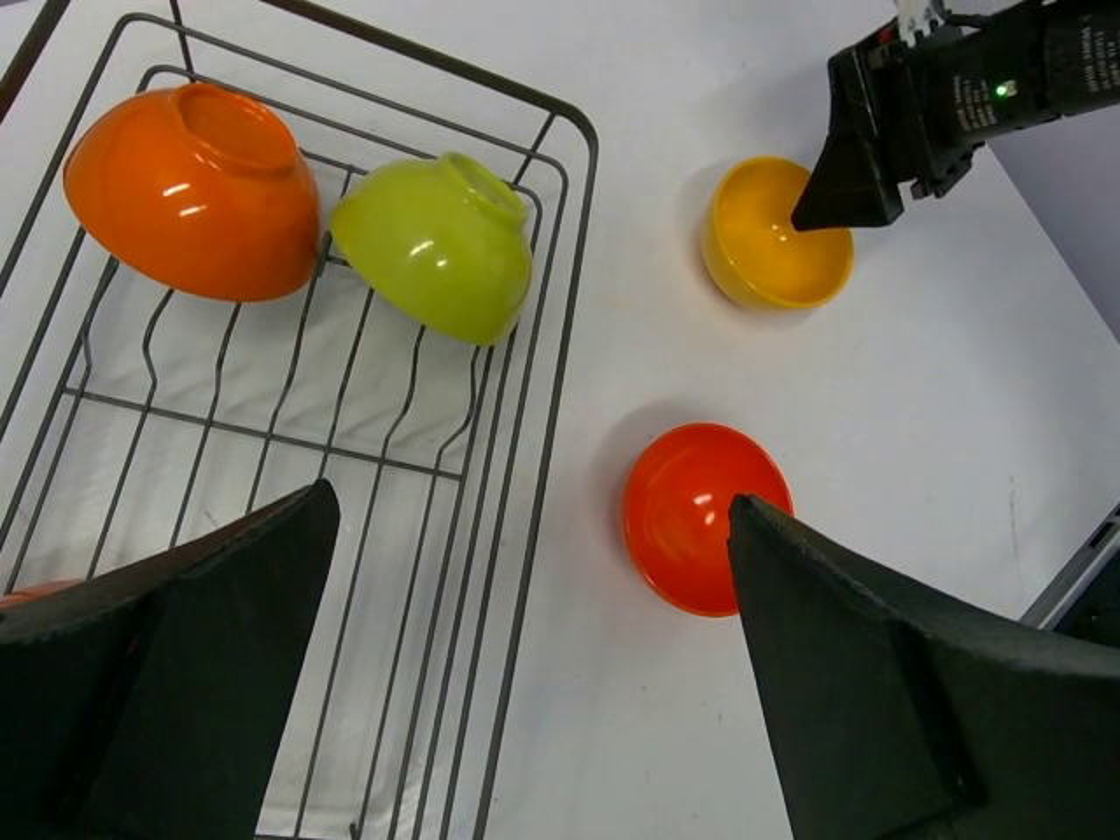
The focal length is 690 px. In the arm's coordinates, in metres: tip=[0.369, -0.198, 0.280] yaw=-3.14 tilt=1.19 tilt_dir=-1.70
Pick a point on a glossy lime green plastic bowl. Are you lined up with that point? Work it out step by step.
Glossy lime green plastic bowl: pixel (438, 245)
Spot straight below the gripper: (403, 576)
Gap right in the picture ≈ -0.008 m (measured parallel to the ground, though from here the point appears right of the landing spot)
Gap up in the picture ≈ 0.145 m
Picture right, in the arm's axes = (cos(yaw), sin(yaw)) = (cos(-3.14), sin(-3.14)) = (-1.000, -0.002)
Picture up, in the arm's axes = (-sin(yaw), cos(yaw)) = (0.002, -1.000)
Move = gap right × picture right + gap up × picture up = -0.008 × (-1.000, -0.002) + 0.145 × (0.002, -1.000) = (0.008, -0.145) m
Goal = tip + move = (0.369, -0.198) + (0.008, -0.145) = (0.377, -0.343) m
Distance to move = √(0.008² + (-0.145)²) = 0.145 m
Lined up (within 0.02 m)? 0.145 ≥ 0.02, so no
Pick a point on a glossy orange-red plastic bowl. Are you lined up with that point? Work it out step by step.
Glossy orange-red plastic bowl: pixel (193, 193)
Spot straight below the gripper: (403, 576)
Gap right in the picture ≈ -0.115 m
Gap up in the picture ≈ 0.152 m
Picture right, in the arm's axes = (cos(yaw), sin(yaw)) = (cos(-3.14), sin(-3.14)) = (-1.000, -0.002)
Picture up, in the arm's axes = (-sin(yaw), cos(yaw)) = (0.002, -1.000)
Move = gap right × picture right + gap up × picture up = -0.115 × (-1.000, -0.002) + 0.152 × (0.002, -1.000) = (0.115, -0.152) m
Goal = tip + move = (0.369, -0.198) + (0.115, -0.152) = (0.484, -0.350) m
Distance to move = √(0.115² + (-0.152)²) = 0.191 m
Lined up (within 0.02 m)? 0.191 ≥ 0.02, so no
